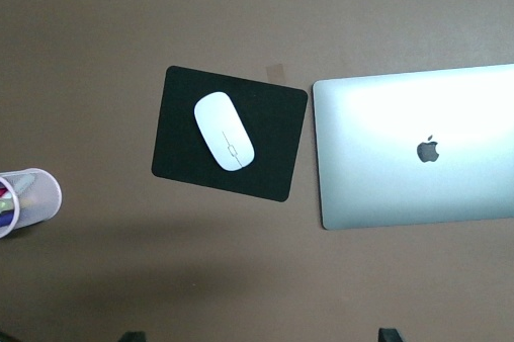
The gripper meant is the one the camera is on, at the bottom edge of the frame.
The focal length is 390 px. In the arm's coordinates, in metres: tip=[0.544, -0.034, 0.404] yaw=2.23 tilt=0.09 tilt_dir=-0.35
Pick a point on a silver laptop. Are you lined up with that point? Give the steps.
Silver laptop: at (422, 146)
Going straight down, the gripper lands at: (303, 195)
Error right in the image ≈ 0.167 m
Error up in the image ≈ 0.068 m
Image right, in the arm's axes = (cos(yaw), sin(yaw)) = (cos(2.23), sin(2.23)) = (-0.612, 0.790)
Image up, in the arm's axes = (-sin(yaw), cos(yaw)) = (-0.790, -0.612)
Move = error right · image right + error up · image up = 0.167 · (-0.612, 0.790) + 0.068 · (-0.790, -0.612) = (-0.156, 0.090) m
New position = tip + move = (0.544, -0.034) + (-0.156, 0.090) = (0.388, 0.056) m
Length of the move = √((-0.156)² + 0.090²) = 0.180 m
Lined up (within 0.02 m)? 0.180 ≥ 0.02, so no
